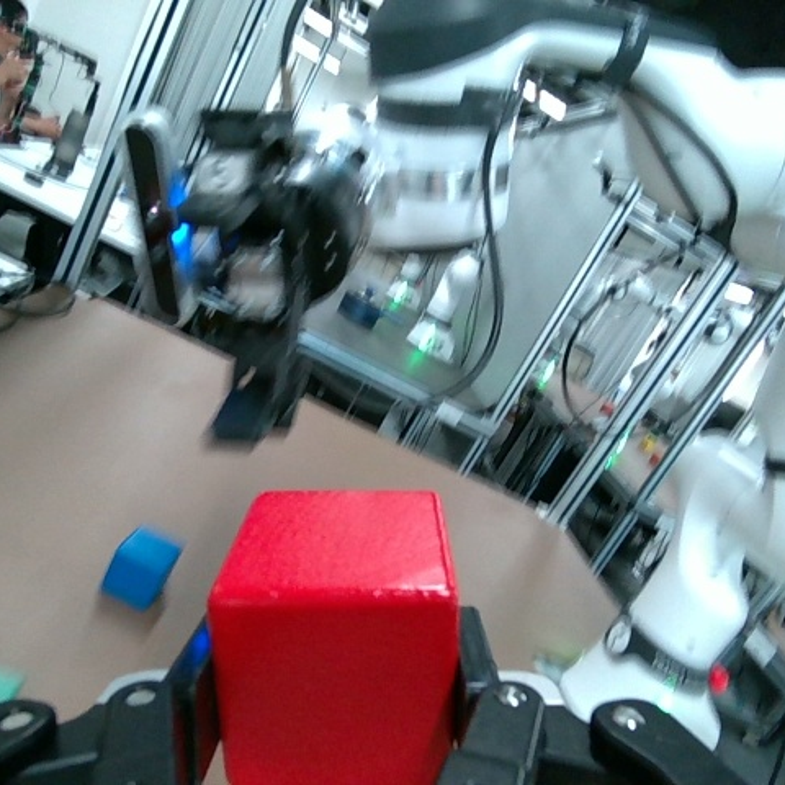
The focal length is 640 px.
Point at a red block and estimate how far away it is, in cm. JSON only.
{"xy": [334, 605], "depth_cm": 12.5}
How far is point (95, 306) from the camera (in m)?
1.260
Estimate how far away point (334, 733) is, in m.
0.132
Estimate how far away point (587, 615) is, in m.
1.158
